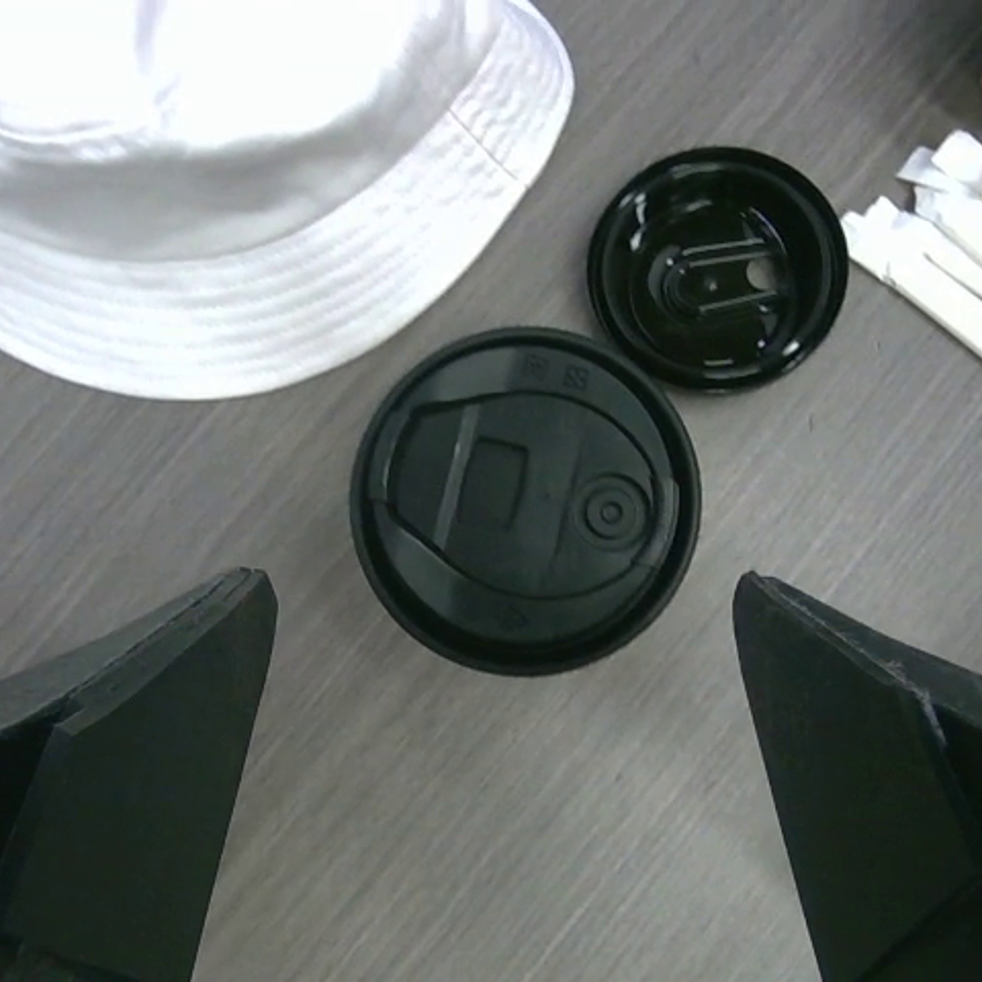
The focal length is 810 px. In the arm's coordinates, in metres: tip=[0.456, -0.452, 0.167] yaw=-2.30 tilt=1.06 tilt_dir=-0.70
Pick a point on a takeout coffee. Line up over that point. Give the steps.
Takeout coffee: pixel (524, 498)
Going straight down, the gripper lands at: (512, 604)
Error right in the image: about 0.003 m
Error up in the image: about 0.025 m
Image right, in the arm's axes = (cos(yaw), sin(yaw)) = (cos(-2.30), sin(-2.30)) = (-0.666, -0.746)
Image up, in the arm's axes = (-sin(yaw), cos(yaw)) = (0.746, -0.666)
Move = error right * image right + error up * image up = 0.003 * (-0.666, -0.746) + 0.025 * (0.746, -0.666) = (0.017, -0.019) m
Target = tip + move = (0.456, -0.452) + (0.017, -0.019) = (0.473, -0.471) m
Distance to move = sqrt(0.017^2 + (-0.019)^2) = 0.025 m
Lined up to begin with (within 0.02 m)? 0.025 >= 0.02, so no
